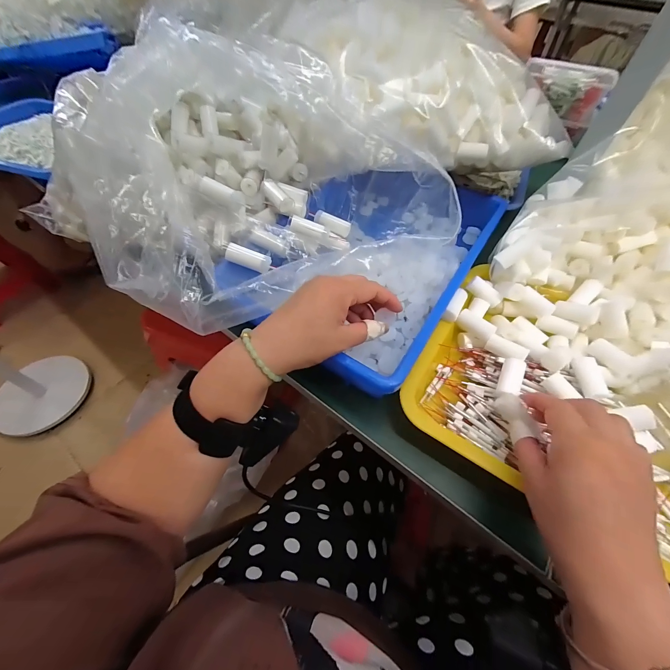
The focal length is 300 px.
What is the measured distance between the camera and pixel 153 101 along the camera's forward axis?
0.30 metres

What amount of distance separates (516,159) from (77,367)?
1358 millimetres

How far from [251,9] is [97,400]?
1234 millimetres

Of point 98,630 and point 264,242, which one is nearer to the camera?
point 98,630

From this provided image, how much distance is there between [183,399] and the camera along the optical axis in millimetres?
258

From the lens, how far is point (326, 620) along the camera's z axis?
0.855 feet

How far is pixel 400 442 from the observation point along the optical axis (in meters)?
0.31

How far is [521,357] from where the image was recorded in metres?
0.32

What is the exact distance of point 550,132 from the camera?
15.94 inches

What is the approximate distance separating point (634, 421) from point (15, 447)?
1.50m

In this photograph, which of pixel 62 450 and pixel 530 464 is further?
pixel 62 450

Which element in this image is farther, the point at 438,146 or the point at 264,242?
the point at 438,146

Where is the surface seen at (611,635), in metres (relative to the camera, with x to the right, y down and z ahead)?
(0.157, 0.170, 0.170)

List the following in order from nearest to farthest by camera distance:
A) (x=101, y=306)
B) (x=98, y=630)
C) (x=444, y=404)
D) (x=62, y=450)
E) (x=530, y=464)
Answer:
(x=98, y=630)
(x=530, y=464)
(x=444, y=404)
(x=62, y=450)
(x=101, y=306)

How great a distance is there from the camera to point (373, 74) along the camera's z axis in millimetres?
386

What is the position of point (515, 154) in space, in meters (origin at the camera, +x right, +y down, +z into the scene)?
(0.249, -0.249, 0.414)

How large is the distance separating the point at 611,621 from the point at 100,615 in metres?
0.29

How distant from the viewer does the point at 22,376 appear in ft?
3.40

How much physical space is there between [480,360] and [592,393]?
10.5 centimetres

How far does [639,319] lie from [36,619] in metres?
0.54

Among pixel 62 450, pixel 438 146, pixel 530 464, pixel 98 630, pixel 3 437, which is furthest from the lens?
pixel 62 450

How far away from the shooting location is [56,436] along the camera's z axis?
3.348 ft

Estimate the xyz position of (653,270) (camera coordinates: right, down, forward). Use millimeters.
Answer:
(397, -80, 374)
